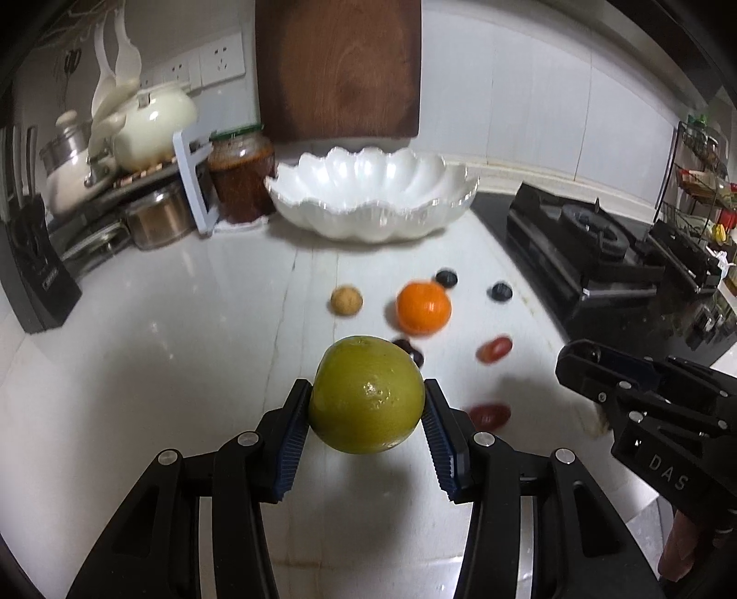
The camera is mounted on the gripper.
Of the jar at <240, 178> and the large green citrus fruit at <366, 401>, the shallower in depth is the large green citrus fruit.
The depth of the point at <504, 215> exceeds that of the point at <465, 275> by 10.7 cm.
The depth of the wooden board at <339, 69> is 32.8 cm.
Comparing how far the point at <440, 423> and the point at <394, 96> are from the camera, the farther is the point at <394, 96>.
Between the jar at <240, 178> and the large green citrus fruit at <366, 401>, the distance is 36.8 cm.
The actual distance between the wooden board at <339, 69> and the point at <528, 295> is close to 43.3 cm.
